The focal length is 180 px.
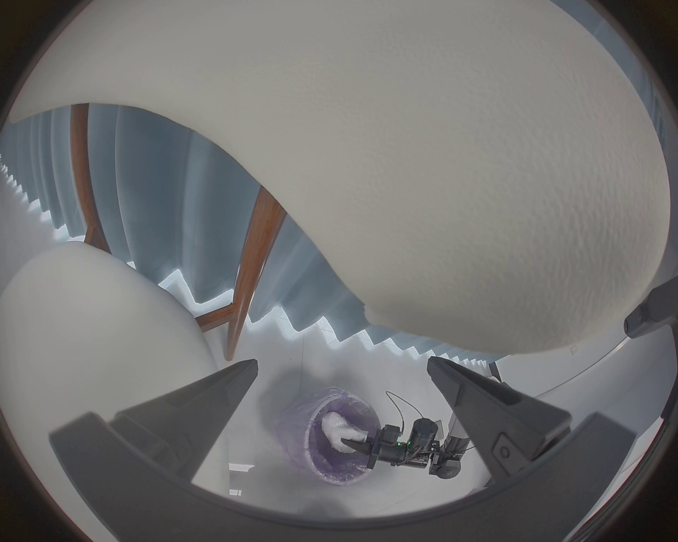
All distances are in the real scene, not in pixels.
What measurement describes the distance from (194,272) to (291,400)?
1.674 feet

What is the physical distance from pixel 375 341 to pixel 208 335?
2.376 ft

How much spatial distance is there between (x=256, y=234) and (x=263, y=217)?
1.8cm

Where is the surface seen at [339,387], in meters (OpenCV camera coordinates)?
(0.006, 0.478, 0.670)

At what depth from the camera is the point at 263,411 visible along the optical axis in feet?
1.53

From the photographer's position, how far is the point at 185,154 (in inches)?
10.08

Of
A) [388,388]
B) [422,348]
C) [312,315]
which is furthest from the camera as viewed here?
[422,348]

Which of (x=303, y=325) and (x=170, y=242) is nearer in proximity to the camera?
(x=170, y=242)

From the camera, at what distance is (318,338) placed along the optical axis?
75.8cm

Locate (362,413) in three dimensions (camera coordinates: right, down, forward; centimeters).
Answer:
(7.4, 43.0, 46.2)

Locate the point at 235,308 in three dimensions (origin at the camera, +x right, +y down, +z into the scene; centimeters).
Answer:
(-14.7, 5.4, 23.8)

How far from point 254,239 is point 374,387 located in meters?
0.85

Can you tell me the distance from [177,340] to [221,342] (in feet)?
1.52

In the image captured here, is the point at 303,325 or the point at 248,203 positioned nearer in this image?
the point at 248,203

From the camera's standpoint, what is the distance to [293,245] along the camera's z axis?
0.37 metres

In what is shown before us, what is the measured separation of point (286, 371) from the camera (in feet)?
1.95

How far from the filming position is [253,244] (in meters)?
0.15

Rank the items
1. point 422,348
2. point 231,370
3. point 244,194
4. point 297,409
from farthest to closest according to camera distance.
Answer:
point 422,348
point 297,409
point 244,194
point 231,370

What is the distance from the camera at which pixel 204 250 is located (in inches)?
15.25

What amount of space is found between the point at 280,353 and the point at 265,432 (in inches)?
11.03

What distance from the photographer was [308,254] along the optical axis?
48.8cm

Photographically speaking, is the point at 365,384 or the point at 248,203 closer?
the point at 248,203

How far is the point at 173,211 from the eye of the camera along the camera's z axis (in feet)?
1.13
